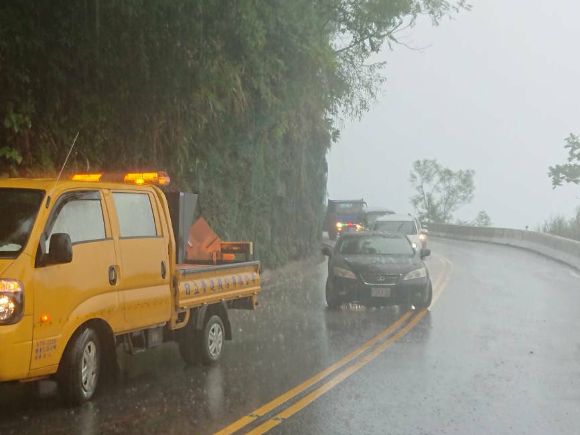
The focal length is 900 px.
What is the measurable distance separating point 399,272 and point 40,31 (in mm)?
7885

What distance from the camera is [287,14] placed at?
2050cm

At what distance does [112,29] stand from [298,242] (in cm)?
1921

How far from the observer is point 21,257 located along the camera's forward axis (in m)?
7.52

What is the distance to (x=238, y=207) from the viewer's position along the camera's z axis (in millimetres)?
25489

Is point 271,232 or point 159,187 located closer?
point 159,187

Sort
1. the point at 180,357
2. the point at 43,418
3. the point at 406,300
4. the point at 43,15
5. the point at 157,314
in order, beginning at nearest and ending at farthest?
the point at 43,418
the point at 157,314
the point at 180,357
the point at 43,15
the point at 406,300

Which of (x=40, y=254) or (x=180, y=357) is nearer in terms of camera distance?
(x=40, y=254)

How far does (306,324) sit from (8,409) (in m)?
7.47

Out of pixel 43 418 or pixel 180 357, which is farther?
pixel 180 357

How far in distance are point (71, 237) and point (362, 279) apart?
959 centimetres

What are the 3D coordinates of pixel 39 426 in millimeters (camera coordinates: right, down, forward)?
(-2103, 1757, 7338)

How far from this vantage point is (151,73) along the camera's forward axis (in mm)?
15730

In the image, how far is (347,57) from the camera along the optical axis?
31098mm

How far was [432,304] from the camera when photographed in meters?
18.4

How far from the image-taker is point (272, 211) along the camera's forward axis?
95.6ft

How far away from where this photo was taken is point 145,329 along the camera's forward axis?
30.6ft

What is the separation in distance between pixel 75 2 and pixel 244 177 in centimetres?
1247

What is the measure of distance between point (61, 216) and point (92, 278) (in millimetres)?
642

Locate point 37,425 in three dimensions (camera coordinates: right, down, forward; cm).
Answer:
(-212, 176, 736)

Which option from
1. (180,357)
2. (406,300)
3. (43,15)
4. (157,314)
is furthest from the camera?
(406,300)

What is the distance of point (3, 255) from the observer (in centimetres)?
755

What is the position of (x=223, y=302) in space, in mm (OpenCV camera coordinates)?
(-838, 1065, 11220)
